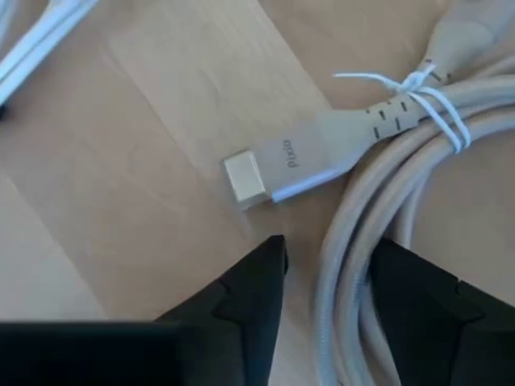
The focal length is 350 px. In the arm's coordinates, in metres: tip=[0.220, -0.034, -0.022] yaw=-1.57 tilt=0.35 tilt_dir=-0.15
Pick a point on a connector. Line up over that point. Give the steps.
Connector: pixel (276, 169)
Spot straight below the gripper: (331, 251)
Offset right in the image ≈ -0.017 m
Offset up in the image ≈ 0.024 m
Image right, in the arm's axes = (cos(yaw), sin(yaw)) = (cos(-1.57), sin(-1.57)) = (0.001, -1.000)
Image up, in the arm's axes = (-sin(yaw), cos(yaw)) = (1.000, 0.001)
Move = offset right × image right + offset up × image up = -0.017 × (0.001, -1.000) + 0.024 × (1.000, 0.001) = (0.024, 0.017) m
Target = tip + move = (0.220, -0.034) + (0.024, 0.017) = (0.244, -0.017) m
Distance to move = √(0.024² + 0.017²) = 0.029 m
Lined up before moving (within 0.02 m)? 0.029 ≥ 0.02, so no
